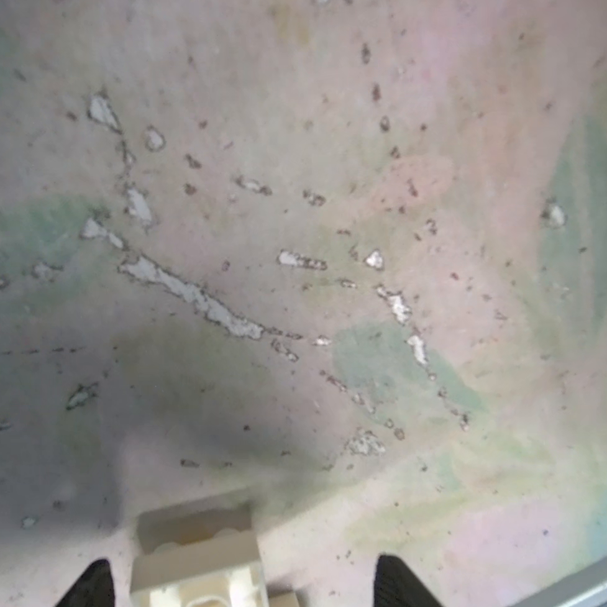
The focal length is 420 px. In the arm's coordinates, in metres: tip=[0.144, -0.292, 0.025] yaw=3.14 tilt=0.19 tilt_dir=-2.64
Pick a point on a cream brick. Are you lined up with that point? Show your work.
Cream brick: pixel (204, 599)
Where the gripper would land: (230, 513)
Offset right in the image ≈ -0.008 m
Offset up in the image ≈ -0.015 m
Image right, in the arm's axes = (cos(yaw), sin(yaw)) = (cos(3.14), sin(3.14)) = (-1.000, 0.002)
Image up, in the arm's axes = (-sin(yaw), cos(yaw)) = (-0.002, -1.000)
Move = offset right × image right + offset up × image up = -0.008 × (-1.000, 0.002) + (-0.015) × (-0.002, -1.000) = (0.008, 0.015) m
Target = tip + move = (0.144, -0.292) + (0.008, 0.015) = (0.152, -0.277) m
Distance to move = √(0.008² + 0.015²) = 0.017 m
Lined up (within 0.02 m)? 0.017 < 0.02, so yes
